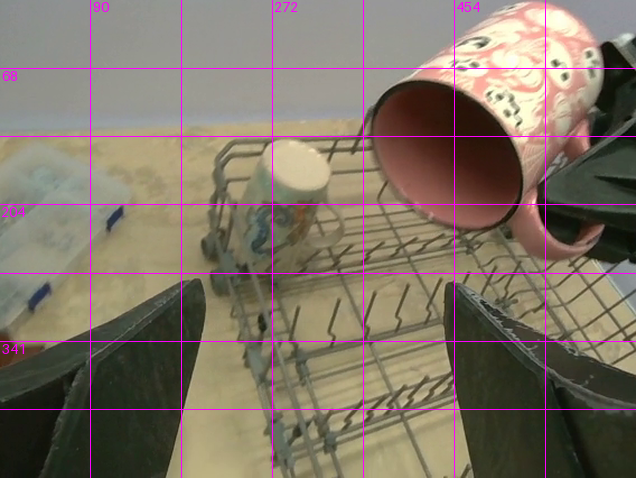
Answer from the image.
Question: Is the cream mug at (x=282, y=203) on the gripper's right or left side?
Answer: Left, that's it.

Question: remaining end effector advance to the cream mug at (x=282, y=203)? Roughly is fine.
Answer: Estimated 25 cm.

